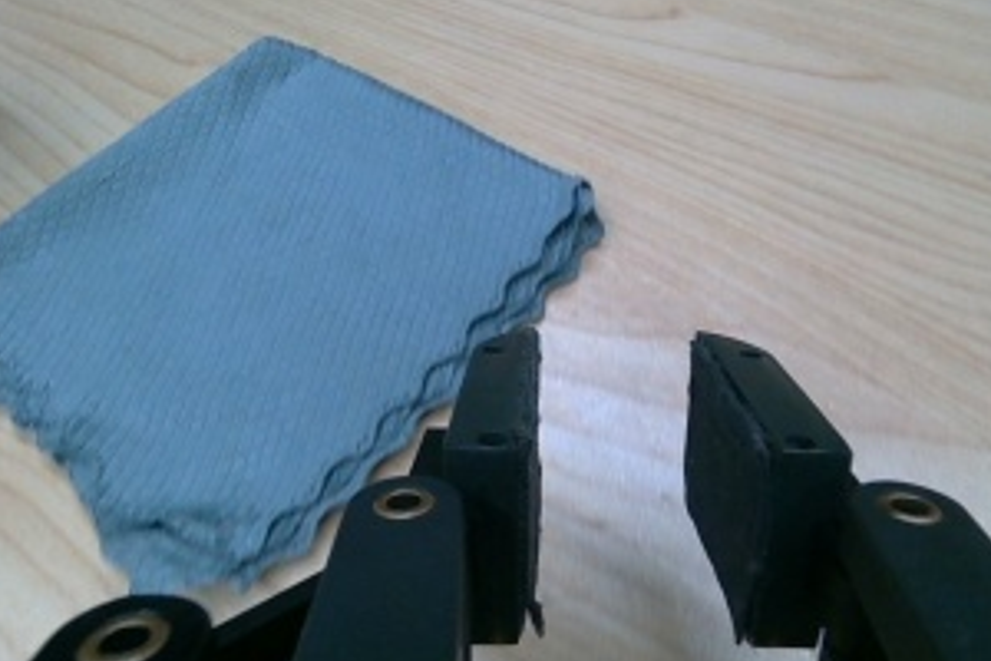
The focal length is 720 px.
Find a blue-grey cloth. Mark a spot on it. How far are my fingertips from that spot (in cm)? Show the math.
Where the fingertips would meet: at (613, 425), depth ≈ 11.2 cm
Blue-grey cloth: at (226, 309), depth ≈ 16.8 cm
Forward = object depth - fingertip depth = 16.8 - 11.2 = 5.6 cm
Right of the fingertips ≈ -8.6 cm
Down from the fingertips ≈ -2.3 cm
Straight-line distance = √(forward² + right² + down²) = √(5.6² + (-8.6)² + (-2.3)²) = 10.5 cm
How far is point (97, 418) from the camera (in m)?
0.153
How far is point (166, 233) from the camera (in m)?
0.183
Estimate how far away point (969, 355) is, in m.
0.148
